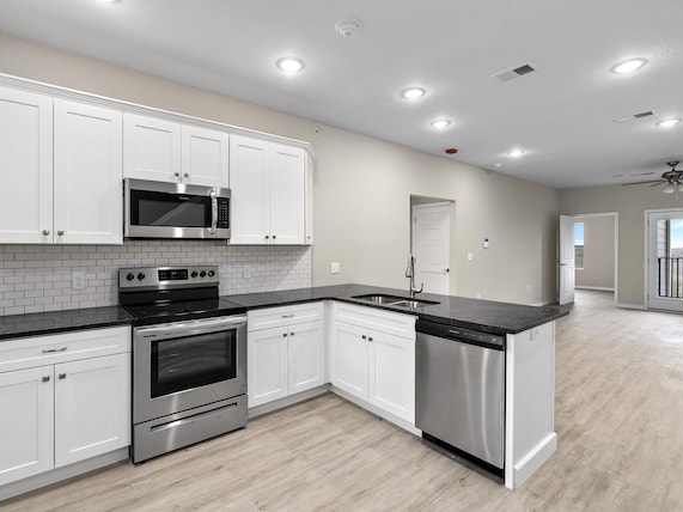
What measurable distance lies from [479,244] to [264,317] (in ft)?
14.9

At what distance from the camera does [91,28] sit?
7.64ft

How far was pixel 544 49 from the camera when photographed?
8.59 ft

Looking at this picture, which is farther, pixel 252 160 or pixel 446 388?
pixel 252 160

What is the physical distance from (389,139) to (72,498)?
4459 mm

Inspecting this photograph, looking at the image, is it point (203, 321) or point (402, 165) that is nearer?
point (203, 321)

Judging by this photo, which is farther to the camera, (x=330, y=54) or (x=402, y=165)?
(x=402, y=165)

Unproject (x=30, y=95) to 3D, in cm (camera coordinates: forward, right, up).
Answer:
(221, -190, 98)

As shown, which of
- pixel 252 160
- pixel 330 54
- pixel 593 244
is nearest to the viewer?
pixel 330 54

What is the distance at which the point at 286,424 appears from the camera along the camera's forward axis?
2.85 meters

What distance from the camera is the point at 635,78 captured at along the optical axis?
3.06 m

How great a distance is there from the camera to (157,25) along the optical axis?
2.32m

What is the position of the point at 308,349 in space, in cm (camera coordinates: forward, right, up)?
(318, -29, -82)

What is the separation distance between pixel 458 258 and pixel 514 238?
80.4 inches

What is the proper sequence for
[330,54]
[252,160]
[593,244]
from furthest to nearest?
[593,244]
[252,160]
[330,54]

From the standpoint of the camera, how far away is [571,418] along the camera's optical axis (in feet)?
9.71

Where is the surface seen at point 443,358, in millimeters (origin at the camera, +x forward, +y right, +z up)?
(2350, 646, -651)

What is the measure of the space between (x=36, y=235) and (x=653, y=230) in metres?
10.0

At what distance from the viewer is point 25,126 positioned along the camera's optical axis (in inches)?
86.4

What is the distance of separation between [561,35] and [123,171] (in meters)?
3.10

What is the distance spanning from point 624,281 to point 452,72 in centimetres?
764

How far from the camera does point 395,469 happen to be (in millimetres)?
2276

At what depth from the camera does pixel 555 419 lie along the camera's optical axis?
295cm
